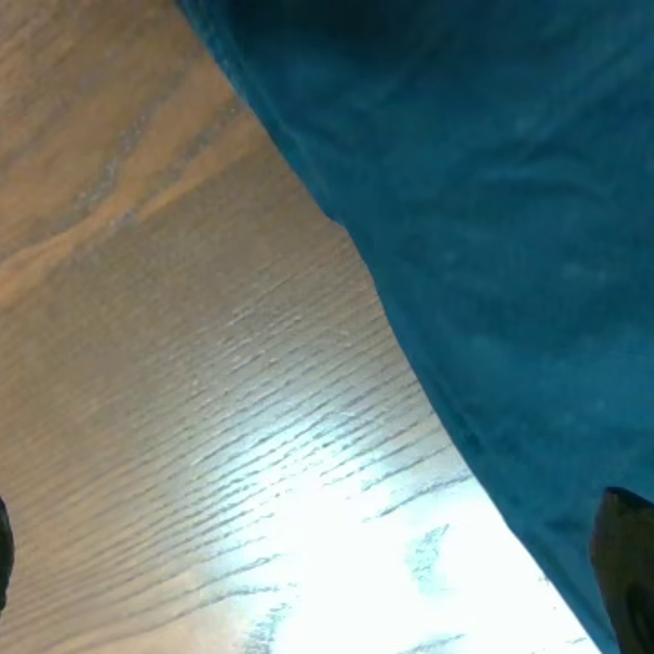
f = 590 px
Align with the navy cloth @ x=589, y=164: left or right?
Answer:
Right.
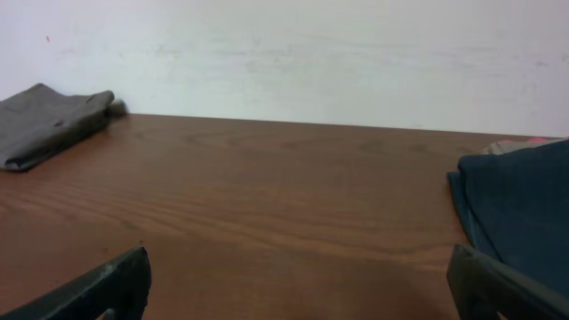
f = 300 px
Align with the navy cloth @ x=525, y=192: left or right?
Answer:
Right.
